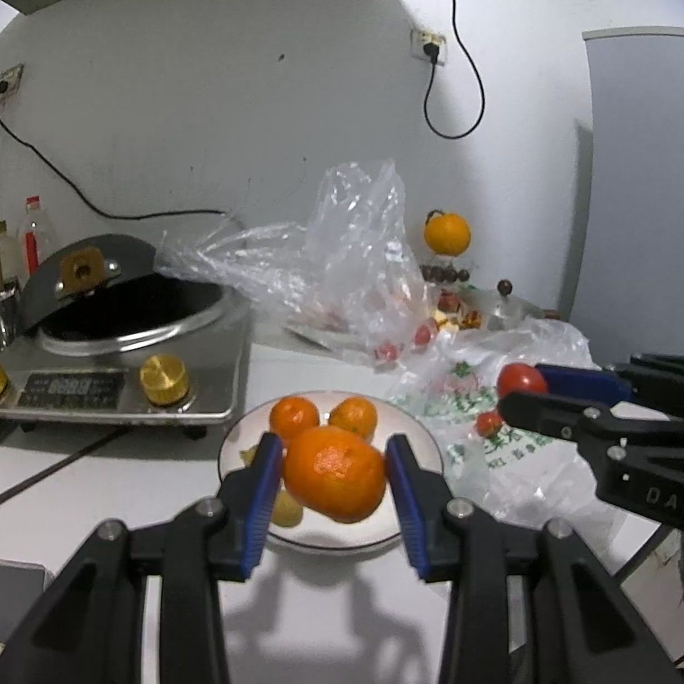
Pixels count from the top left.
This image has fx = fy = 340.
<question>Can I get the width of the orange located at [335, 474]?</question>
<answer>37 mm</answer>
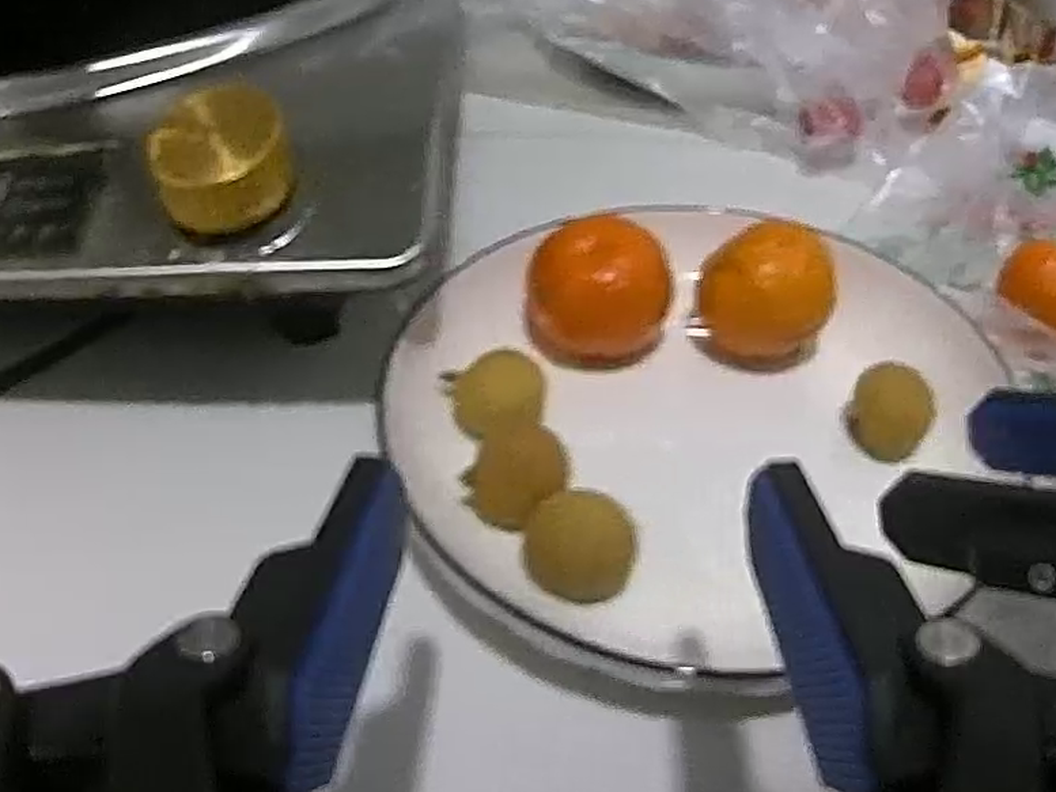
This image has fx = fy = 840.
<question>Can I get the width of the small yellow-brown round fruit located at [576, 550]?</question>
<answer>26 mm</answer>
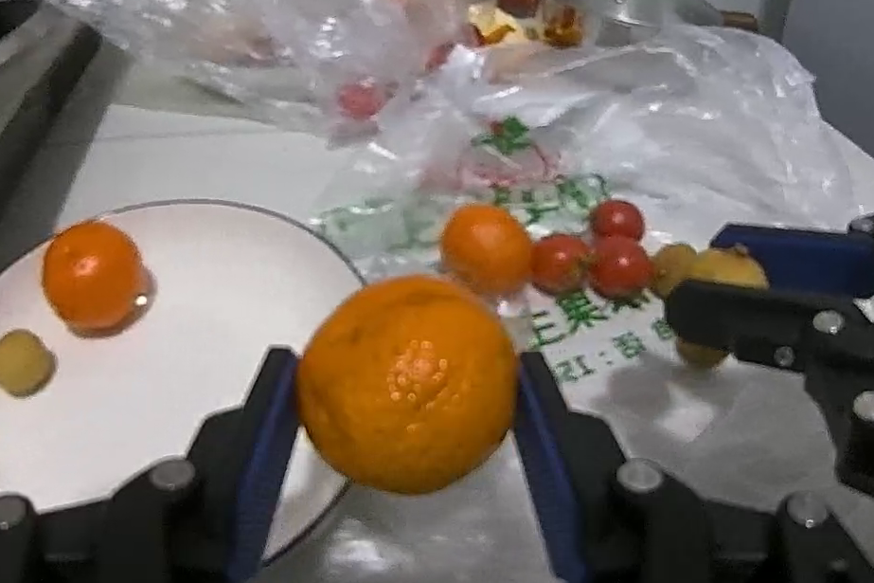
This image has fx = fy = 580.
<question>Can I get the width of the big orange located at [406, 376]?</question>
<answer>42 mm</answer>
